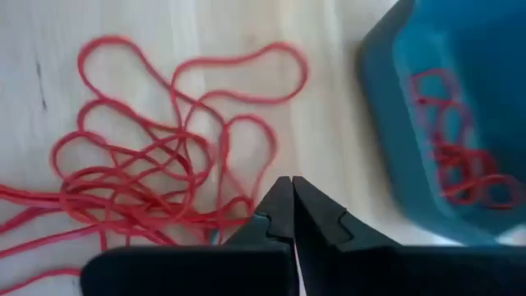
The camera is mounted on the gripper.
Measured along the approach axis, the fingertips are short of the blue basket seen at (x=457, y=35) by 0.11 m.
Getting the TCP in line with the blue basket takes 0.13 m to the right and 0.06 m up.
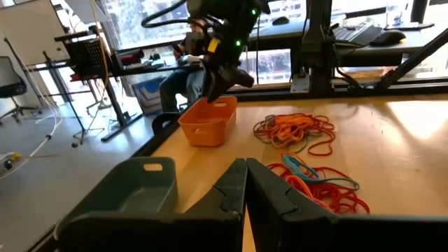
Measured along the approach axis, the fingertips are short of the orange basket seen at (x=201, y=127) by 0.34 m.
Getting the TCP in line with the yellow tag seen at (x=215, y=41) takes 0.03 m to the left and 0.06 m up.
